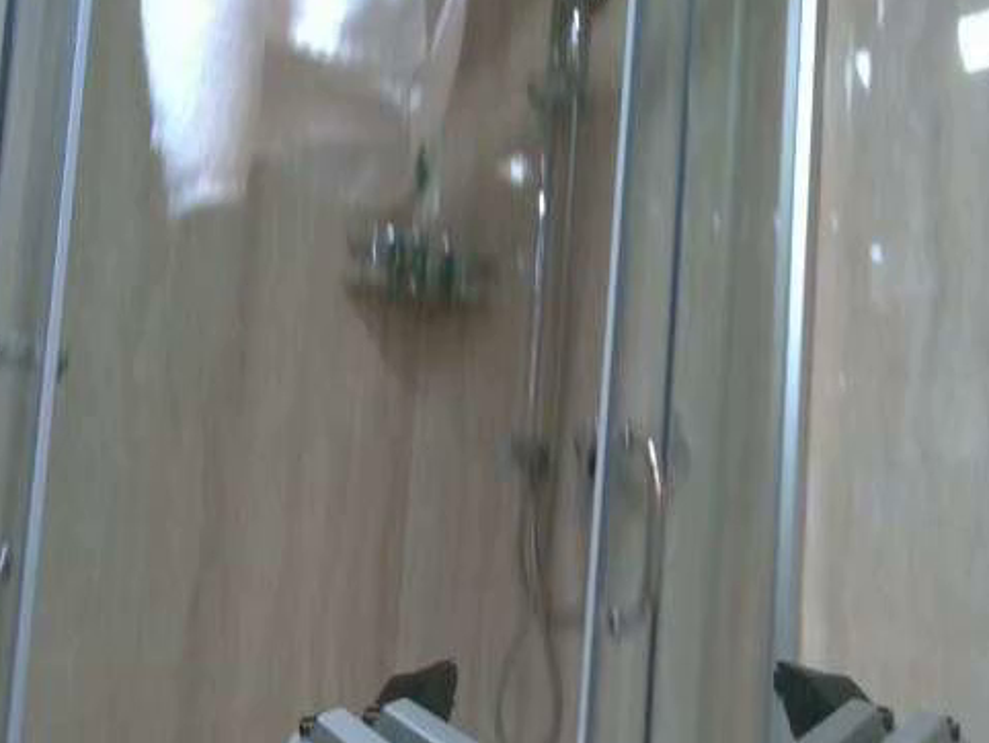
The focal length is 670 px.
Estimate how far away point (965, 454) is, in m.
0.855
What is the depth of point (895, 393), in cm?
90.7
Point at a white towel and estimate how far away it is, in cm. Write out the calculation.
Location: (286, 58)
Opposite edges: (150, 86), (450, 86)
Size in the image = 450 - 150 = 300 px
Real size ≈ 20.9 cm
Distance from the camera = focal length * real size / size in the image = 670 * 20.9 / 300 = 46.7 cm
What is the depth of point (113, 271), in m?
1.028
